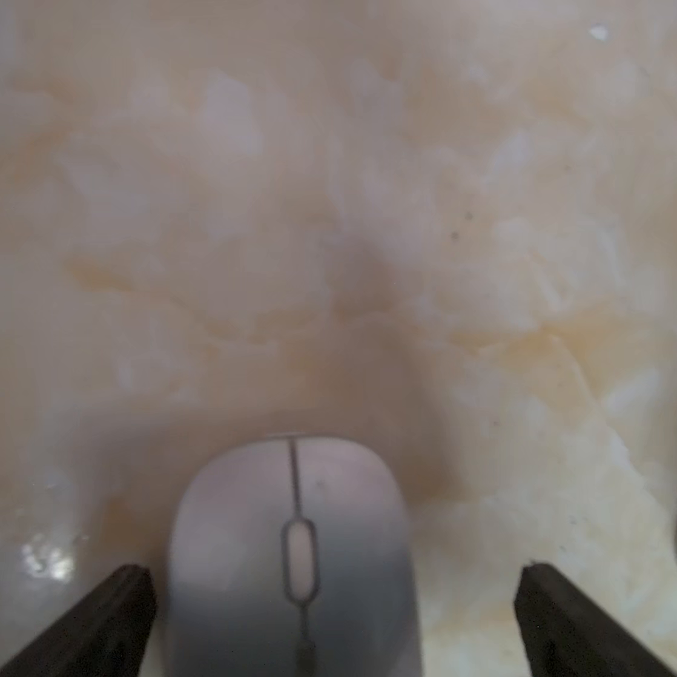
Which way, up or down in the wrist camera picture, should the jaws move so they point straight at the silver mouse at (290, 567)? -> up
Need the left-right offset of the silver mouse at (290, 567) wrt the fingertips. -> 0.8 centimeters left
